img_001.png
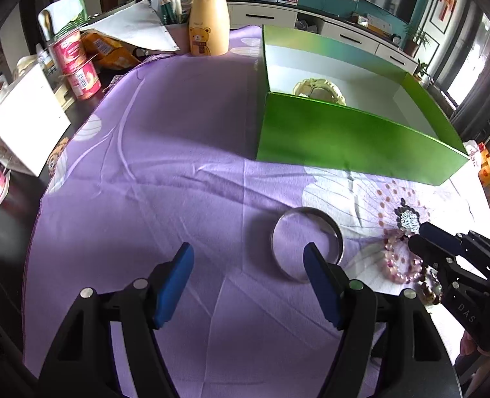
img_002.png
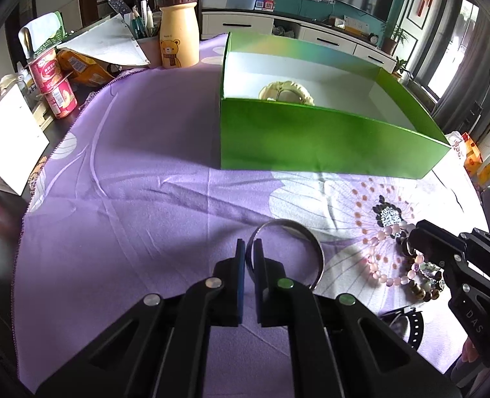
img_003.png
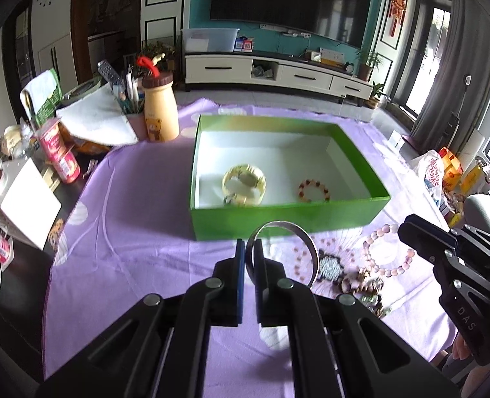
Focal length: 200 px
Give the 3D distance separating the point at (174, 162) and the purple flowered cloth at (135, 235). 15.8 cm
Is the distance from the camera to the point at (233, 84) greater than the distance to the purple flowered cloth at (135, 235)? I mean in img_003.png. yes
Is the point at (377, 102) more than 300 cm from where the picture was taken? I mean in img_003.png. no
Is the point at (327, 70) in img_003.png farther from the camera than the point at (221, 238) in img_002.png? yes
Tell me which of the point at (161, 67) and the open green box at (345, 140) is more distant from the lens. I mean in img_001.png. the point at (161, 67)
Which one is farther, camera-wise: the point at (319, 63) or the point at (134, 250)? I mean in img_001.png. the point at (319, 63)
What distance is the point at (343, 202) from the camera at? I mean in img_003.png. 22.0 cm
